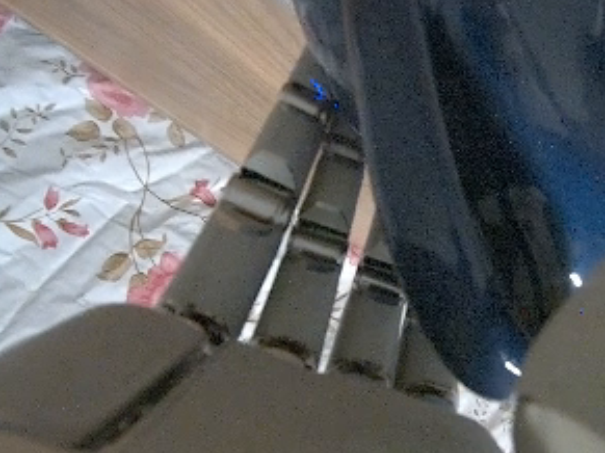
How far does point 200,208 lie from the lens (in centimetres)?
51.6

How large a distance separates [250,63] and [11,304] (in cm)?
27.2

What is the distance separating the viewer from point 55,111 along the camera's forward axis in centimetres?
48.7

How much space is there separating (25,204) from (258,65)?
0.241 m

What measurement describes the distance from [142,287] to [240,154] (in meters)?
0.150

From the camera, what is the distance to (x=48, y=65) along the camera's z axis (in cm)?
48.5

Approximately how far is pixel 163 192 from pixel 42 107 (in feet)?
0.368

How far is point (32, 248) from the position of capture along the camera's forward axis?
462mm

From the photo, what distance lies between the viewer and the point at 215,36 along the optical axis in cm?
36.2

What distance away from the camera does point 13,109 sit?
47.6cm

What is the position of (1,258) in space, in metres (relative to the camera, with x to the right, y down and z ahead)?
(-0.238, 0.028, 0.452)

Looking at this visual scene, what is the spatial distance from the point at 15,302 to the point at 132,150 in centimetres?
15.5

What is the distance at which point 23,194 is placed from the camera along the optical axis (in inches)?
18.36

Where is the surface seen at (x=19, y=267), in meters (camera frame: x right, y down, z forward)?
(-0.227, 0.034, 0.456)

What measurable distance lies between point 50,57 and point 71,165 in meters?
0.089

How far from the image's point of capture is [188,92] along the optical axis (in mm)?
449

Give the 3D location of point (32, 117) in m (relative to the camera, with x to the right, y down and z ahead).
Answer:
(-0.224, -0.085, 0.481)

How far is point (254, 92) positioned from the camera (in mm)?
398
